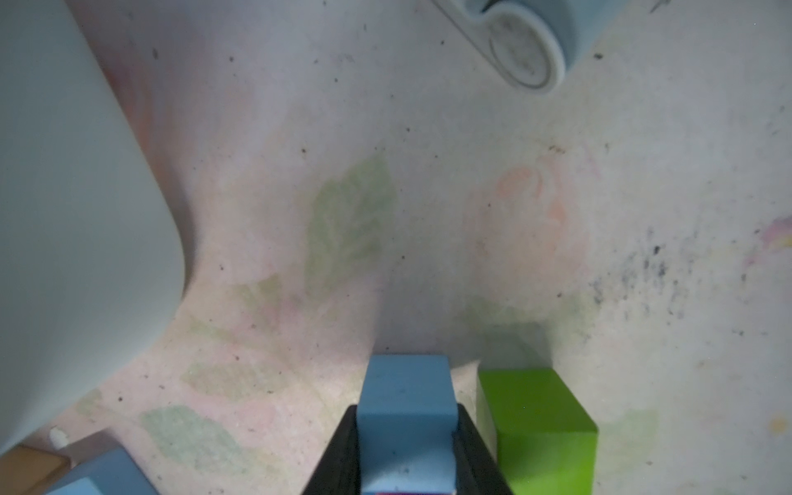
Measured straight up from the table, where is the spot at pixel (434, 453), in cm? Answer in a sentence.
The spot at pixel (434, 453) is 3.2 centimeters above the table.
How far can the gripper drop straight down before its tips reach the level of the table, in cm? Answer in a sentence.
To bring its tips level with the table, the hand must descend 1.8 centimeters.
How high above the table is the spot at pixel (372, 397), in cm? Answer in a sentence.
The spot at pixel (372, 397) is 2.5 centimeters above the table.
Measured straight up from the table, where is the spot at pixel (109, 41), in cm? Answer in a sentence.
Measured up from the table, the spot at pixel (109, 41) is at 0.0 centimeters.
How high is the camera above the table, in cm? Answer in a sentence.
The lens's height over the table is 9.9 centimeters.
